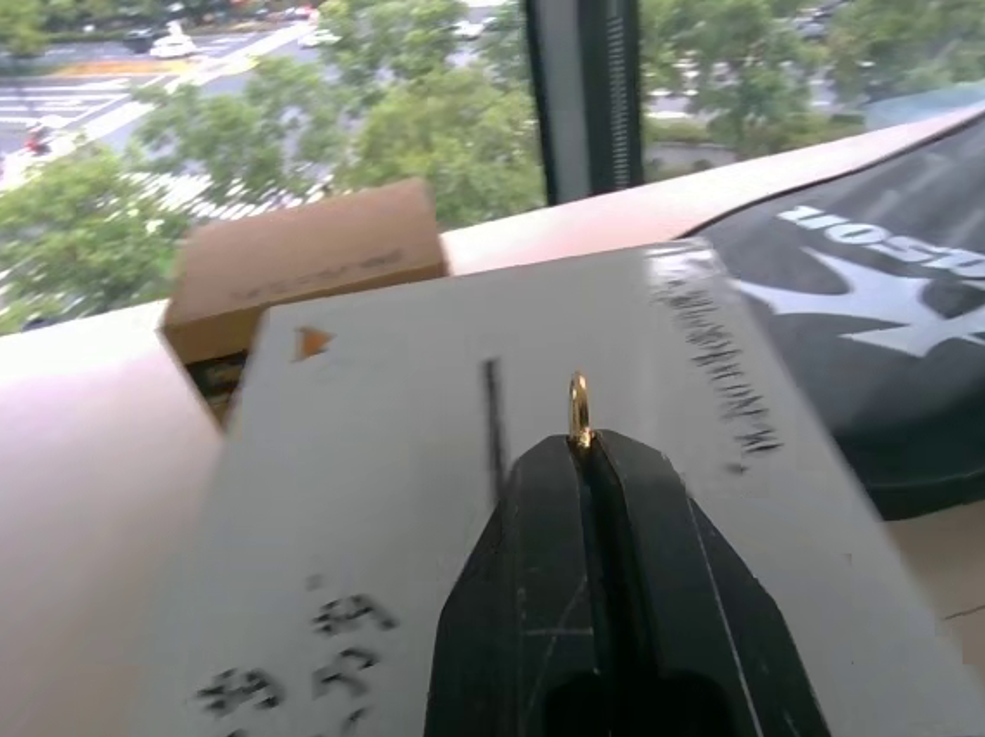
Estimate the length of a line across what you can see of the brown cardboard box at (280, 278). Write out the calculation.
Physical size ≈ 15.0 cm
Opposite edges: (173, 350), (424, 184)
Size in pixels = √((424 - 173)² + (350 - 184)²) = 301 px
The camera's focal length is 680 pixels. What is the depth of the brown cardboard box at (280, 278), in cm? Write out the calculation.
Depth = focal length × physical size / size in pixels = 680 × 15.0 / 301 = 33.9 cm
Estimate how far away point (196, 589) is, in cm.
12.3
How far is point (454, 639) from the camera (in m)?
0.07
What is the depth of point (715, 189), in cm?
46.1
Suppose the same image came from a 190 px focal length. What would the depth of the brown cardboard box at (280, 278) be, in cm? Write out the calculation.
Depth = focal length × physical size / size in pixels = 190 × 15.0 / 301 = 9.5 cm
